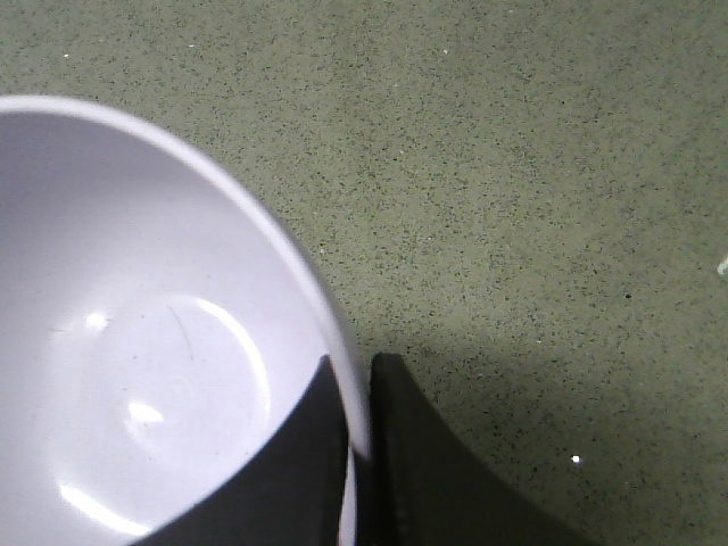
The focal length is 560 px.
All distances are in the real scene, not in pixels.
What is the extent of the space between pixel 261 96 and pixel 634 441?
1.327 feet

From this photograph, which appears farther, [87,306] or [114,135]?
[87,306]

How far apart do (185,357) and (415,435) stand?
0.303ft

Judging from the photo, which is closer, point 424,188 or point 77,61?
point 424,188

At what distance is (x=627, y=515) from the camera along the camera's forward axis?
0.34m

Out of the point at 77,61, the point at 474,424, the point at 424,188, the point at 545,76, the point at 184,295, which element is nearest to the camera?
the point at 184,295

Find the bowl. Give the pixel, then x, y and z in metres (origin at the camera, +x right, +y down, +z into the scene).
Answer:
[147,331], at (-0.060, 0.022, 0.159)

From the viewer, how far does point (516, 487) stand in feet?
1.14

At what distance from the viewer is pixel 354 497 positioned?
0.318ft

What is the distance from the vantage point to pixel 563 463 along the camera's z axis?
35.2 centimetres

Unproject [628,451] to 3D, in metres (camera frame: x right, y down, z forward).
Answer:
(0.166, 0.122, 0.352)

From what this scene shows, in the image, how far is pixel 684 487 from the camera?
33.9cm

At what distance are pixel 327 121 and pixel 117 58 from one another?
0.758 ft

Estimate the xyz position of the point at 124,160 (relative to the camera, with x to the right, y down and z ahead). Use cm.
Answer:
(-5.6, -2.2, 13.4)

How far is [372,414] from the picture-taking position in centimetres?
10.4

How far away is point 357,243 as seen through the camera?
434 millimetres

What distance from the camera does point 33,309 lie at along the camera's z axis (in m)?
0.16

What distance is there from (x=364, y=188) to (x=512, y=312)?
6.01 inches
